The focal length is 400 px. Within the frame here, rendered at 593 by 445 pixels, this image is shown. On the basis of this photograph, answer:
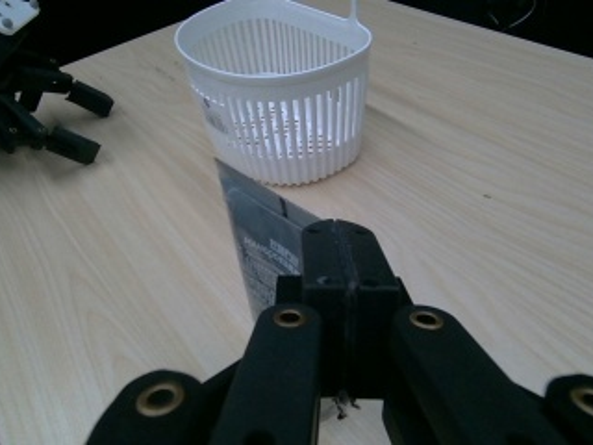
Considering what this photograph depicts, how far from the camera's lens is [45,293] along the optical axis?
0.918 ft

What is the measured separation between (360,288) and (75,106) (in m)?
0.485

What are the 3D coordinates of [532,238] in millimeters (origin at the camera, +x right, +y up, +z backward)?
(162, -11, -276)

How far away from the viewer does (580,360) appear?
0.218 metres

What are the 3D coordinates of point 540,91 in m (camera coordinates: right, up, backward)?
(0.240, 0.129, -0.395)

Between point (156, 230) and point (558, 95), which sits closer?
point (156, 230)

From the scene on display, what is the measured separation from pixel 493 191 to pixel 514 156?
0.162 feet

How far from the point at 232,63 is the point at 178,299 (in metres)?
0.235

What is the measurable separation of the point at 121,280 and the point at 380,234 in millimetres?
187

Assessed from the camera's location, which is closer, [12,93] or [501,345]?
[501,345]

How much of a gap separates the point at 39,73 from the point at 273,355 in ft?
1.424

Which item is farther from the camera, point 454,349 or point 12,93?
point 12,93

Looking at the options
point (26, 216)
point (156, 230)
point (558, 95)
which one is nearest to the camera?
point (156, 230)

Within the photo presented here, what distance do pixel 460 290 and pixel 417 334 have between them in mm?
205

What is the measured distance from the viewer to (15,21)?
0.314 meters

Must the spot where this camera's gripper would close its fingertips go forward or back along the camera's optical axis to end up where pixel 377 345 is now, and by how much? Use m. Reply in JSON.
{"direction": "back", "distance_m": 0.033}

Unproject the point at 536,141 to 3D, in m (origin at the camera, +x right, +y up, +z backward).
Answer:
(0.206, 0.069, -0.344)

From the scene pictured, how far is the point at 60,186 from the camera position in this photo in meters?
0.361

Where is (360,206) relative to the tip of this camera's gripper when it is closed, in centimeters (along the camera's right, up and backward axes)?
(4.1, 1.9, -19.8)

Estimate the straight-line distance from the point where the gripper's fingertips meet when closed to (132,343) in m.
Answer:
0.187

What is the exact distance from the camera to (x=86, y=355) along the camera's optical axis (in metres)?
0.246

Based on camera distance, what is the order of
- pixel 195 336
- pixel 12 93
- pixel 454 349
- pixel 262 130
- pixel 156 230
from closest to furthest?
pixel 454 349 < pixel 195 336 < pixel 262 130 < pixel 156 230 < pixel 12 93

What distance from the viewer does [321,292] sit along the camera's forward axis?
7.9cm

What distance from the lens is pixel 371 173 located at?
335 mm

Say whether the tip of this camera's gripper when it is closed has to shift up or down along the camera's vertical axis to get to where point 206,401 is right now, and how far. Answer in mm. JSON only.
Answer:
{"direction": "down", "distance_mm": 19}

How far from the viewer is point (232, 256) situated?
28.8cm

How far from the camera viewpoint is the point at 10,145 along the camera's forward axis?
325 millimetres
